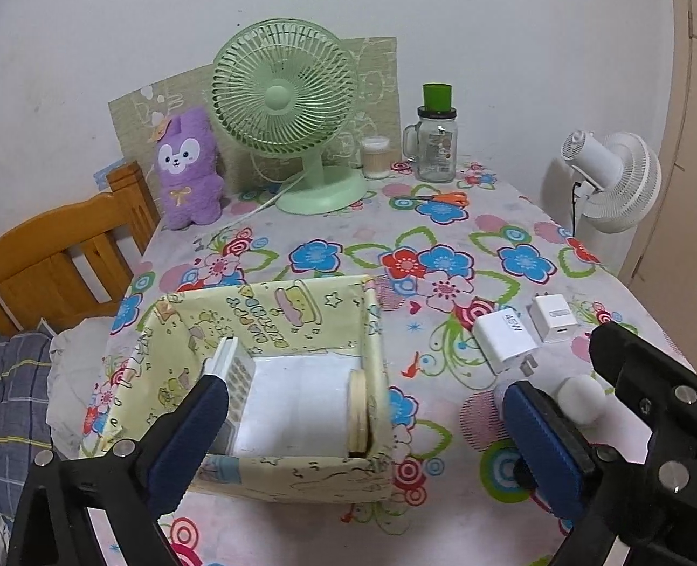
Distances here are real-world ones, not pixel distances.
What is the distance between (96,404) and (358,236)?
424mm

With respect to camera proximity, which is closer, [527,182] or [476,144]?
[476,144]

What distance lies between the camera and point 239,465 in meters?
0.153

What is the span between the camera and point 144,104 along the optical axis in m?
0.494

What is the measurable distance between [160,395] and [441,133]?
565mm

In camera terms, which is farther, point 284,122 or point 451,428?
point 284,122

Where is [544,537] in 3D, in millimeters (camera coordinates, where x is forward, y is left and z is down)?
(160, -144, 191)

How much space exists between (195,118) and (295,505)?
61.5cm

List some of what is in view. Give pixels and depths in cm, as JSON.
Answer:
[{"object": "round cream disc", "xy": [358, 411], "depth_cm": 19.2}]

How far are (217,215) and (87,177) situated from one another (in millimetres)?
357

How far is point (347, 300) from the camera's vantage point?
0.270 m

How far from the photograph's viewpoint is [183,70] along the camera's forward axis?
477 millimetres

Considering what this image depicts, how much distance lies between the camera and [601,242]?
1.011 m

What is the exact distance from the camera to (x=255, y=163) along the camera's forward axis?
630mm

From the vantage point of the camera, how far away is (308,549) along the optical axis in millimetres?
185

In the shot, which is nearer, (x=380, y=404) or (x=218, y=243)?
(x=380, y=404)

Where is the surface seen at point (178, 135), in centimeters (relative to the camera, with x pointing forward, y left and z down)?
(51.4, 31.9, -27.4)

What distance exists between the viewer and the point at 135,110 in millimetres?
494
